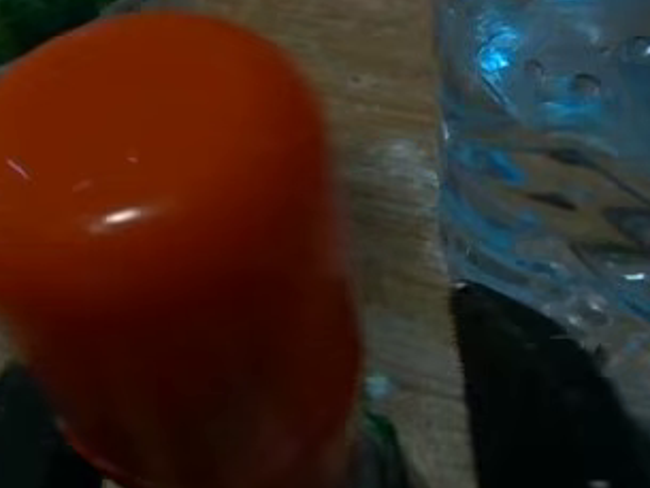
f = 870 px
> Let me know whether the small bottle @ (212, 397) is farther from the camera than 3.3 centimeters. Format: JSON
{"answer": true}
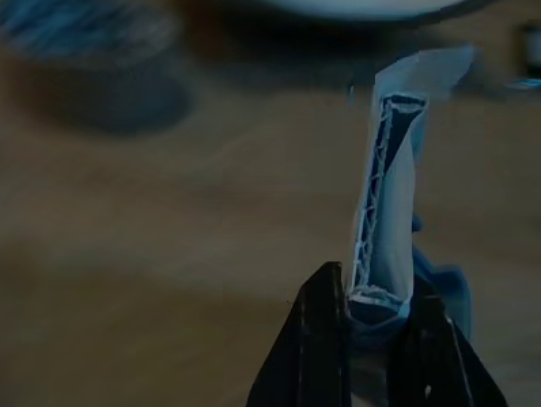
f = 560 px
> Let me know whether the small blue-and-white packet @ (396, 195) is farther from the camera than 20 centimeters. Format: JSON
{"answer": false}
